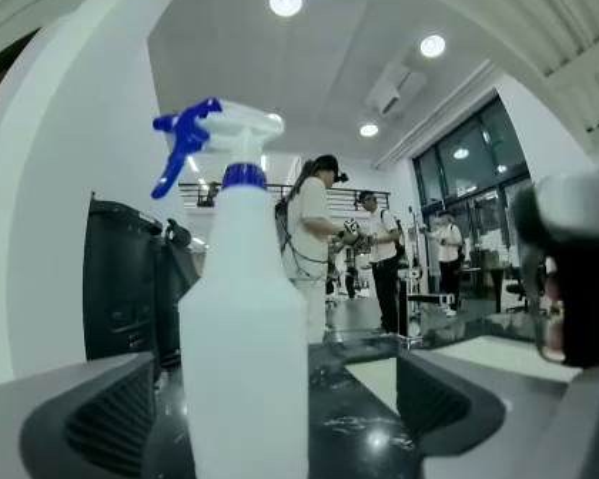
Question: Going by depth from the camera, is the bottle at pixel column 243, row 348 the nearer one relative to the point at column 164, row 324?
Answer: yes

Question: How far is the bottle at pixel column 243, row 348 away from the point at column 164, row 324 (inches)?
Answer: 58.5

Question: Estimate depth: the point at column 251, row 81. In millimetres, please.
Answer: 4168

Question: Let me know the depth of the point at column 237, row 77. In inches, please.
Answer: 157.8

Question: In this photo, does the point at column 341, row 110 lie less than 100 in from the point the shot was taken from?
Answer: no

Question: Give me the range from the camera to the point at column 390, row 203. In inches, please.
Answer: 266.3

